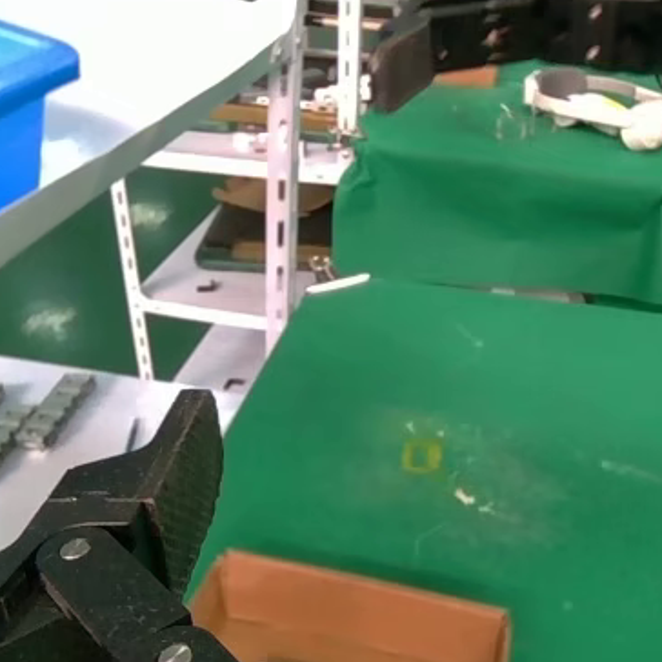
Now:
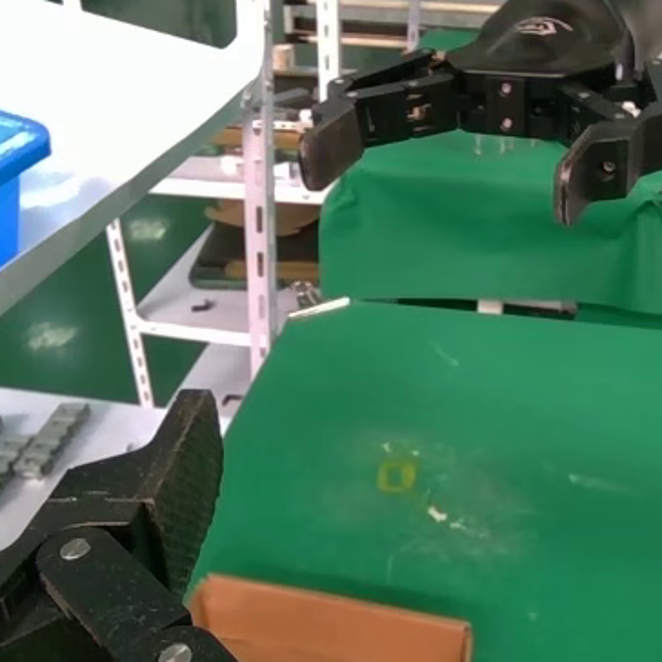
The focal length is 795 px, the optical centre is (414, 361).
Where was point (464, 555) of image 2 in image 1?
[494, 541]
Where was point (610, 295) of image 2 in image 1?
[629, 286]
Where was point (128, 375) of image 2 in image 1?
[130, 354]
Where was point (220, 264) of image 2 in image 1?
[228, 245]
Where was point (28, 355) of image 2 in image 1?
[27, 331]
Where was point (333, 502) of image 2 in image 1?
[355, 482]
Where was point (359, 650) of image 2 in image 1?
[385, 636]
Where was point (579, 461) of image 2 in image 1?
[611, 447]
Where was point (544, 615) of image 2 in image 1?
[580, 606]
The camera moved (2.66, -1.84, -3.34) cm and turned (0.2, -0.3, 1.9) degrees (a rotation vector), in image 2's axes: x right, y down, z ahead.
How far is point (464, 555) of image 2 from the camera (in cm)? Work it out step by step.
Same point in image 1: (494, 541)
Lens distortion: small
Corrected for the turn = (494, 541) rotated by (-0.2, 0.3, -1.9) degrees = (504, 541)
Parallax in x = 504 - 464 = 40 px
Pixels from centre = 504 - 414 = 90 px
Depth = (focal length · move right - pixels from centre · move ahead) / parallax = (795 · 2.66 - 90 · (-3.34)) / 40 = (2114.7 - (-300.6)) / 40 = 2415.3 / 40 = 60.4 cm
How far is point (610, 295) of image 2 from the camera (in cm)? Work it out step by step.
Same point in image 1: (629, 286)
Lens distortion: small
Corrected for the turn = (629, 286) rotated by (-0.2, 0.3, -1.9) degrees = (631, 282)
Parallax in x = 631 - 610 = 21 px
Pixels from centre = 631 - 414 = 217 px
Depth = (focal length · move right - pixels from centre · move ahead) / parallax = (795 · 2.66 - 217 · (-3.34)) / 21 = (2114.7 - (-724.78)) / 21 = 2839.48 / 21 = 135.2 cm
